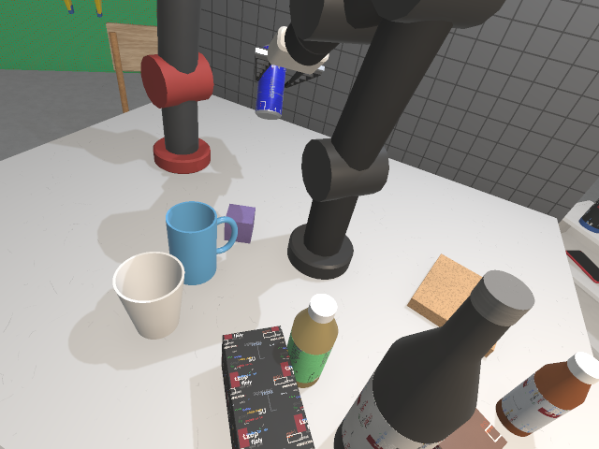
- Distance of the cube at <242, 222> from the lens?
- Approx. 59.3 cm.
- How far into the scene is the spot at <288, 72>, counting from the camera?
- Approx. 95.4 cm.
- Work out whether the cup at <151, 284> or the bottle at <313, 339> is the more distant one.
- The cup.
- By what amount is the spot at <24, 181> deeper than the spot at <305, 359>?
- Approx. 25.2 cm.
- Tell me the distance from the viewpoint to the spot at <406, 441>.
- Approx. 27.9 cm.
- From where the camera sits, does the spot at <430, 307> lie nearer than the spot at <282, 82>? (yes/no)
- Yes.
- Need depth of the spot at <280, 33> from the camera.
- Approx. 50.5 cm.
